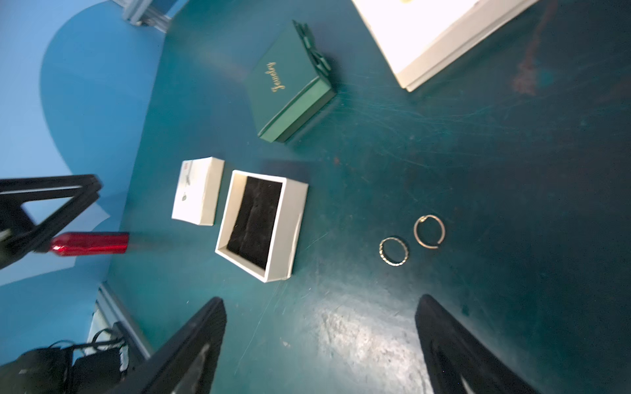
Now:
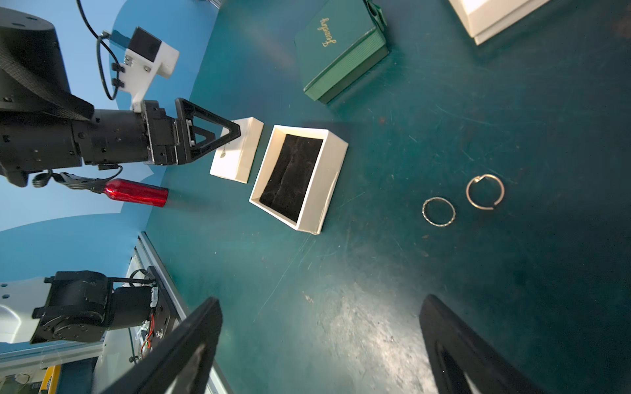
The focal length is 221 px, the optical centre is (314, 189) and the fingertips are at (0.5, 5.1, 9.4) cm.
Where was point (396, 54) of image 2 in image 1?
[343, 96]
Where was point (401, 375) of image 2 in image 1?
out of view
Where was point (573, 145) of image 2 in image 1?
[492, 187]
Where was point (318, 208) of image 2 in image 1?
[285, 252]
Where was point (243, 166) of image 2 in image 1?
[207, 208]
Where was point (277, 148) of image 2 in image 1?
[239, 192]
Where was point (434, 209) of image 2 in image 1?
[390, 249]
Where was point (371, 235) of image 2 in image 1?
[338, 276]
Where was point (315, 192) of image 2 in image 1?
[280, 237]
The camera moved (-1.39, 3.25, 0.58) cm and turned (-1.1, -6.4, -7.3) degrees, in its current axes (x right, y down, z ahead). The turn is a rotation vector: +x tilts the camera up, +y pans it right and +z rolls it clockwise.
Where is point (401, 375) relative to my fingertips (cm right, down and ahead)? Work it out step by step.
Same point in image 1: out of view, so can't triangulate
Depth ≈ 14.0 cm
Right of the camera ≈ 5.5 cm
Down from the camera ≈ 11.0 cm
Offset = (right, down, depth) - fingertips = (5.5, 11.0, 14.0) - (0.5, 5.1, 9.4) = (5.0, 5.9, 4.6) cm
Between the fingers? no
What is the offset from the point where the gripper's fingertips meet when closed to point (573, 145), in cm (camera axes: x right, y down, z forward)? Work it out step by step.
Same point in image 1: (492, 187)
Lens distortion: small
Corrected for the turn = (492, 187) rotated by (1.1, 6.4, 7.3) degrees = (536, 209)
Parallax in y = 209 - 145 = 64 px
Pixels from centre = 209 - 189 = 20 px
Depth = (focal length * move down - pixels from centre * move ahead) / parallax = (221 * 3.25 - 20 * 0.58) / 64 = (718.25 - 11.6) / 64 = 706.65 / 64 = 11.0 cm
Right of the camera = (x - centre x) * depth / focal length = (573 - 314) * 11.0 / 221 = 12.9 cm
Down from the camera = (y - centre y) * depth / focal length = (145 - 189) * 11.0 / 221 = -2.2 cm
Offset = (right, down, depth) - fingertips = (12.9, -2.2, 11.0) - (0.5, 5.1, 9.4) = (12.4, -7.3, 1.6) cm
Between the fingers? no
